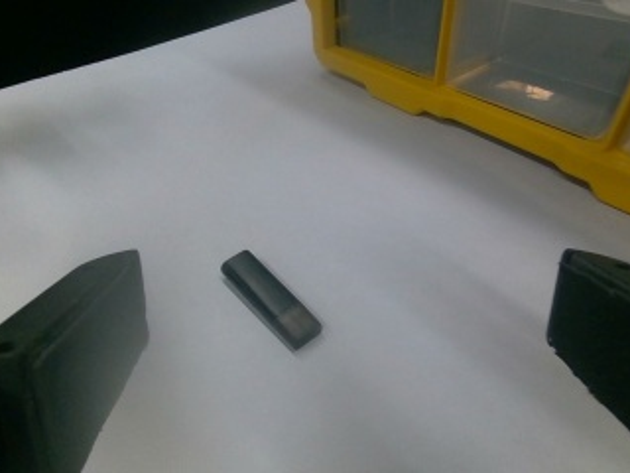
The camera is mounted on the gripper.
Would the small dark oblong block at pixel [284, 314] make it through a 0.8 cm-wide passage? no
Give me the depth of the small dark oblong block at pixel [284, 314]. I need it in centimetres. approx. 19.6 cm
